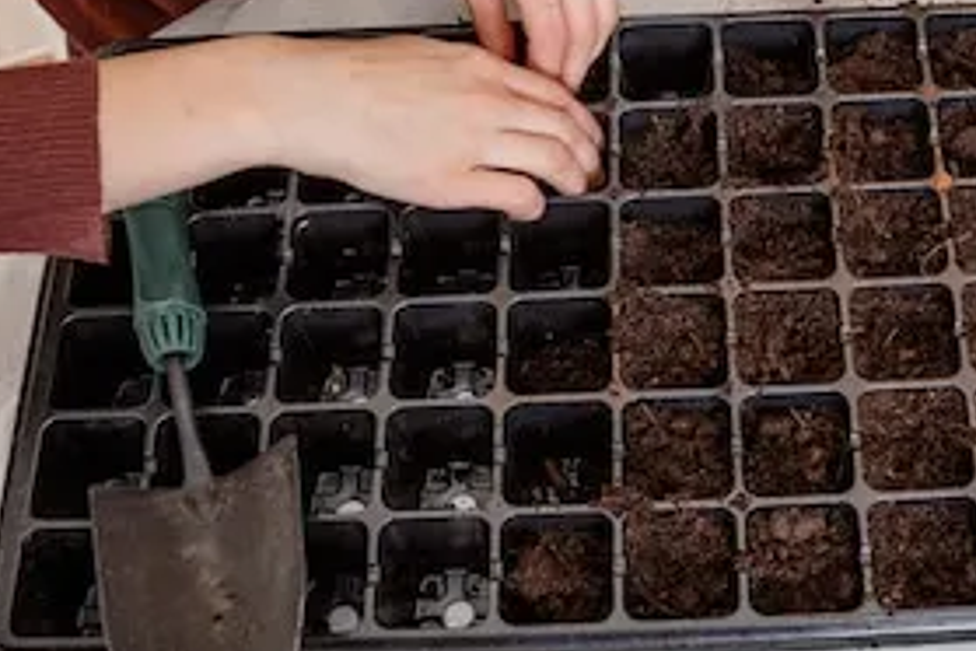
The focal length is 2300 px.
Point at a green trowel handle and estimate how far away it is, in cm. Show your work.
Position in the image: (166, 285)
Opposite edges: (155, 201), (180, 362)
Size in the image = sqrt((180 - 155)^2 + (362 - 201)^2) = 163 px
Physical size ≈ 6.9 cm
Depth = focal length * physical size / size in the image = 2300 * 6.9 / 163 = 97.4 cm
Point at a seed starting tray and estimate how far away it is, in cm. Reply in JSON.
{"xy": [690, 372], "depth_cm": 98.8}
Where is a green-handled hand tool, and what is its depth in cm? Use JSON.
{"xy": [201, 547], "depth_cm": 92.3}
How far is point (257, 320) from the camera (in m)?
1.003
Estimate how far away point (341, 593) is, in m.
0.952
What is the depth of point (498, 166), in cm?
97.0
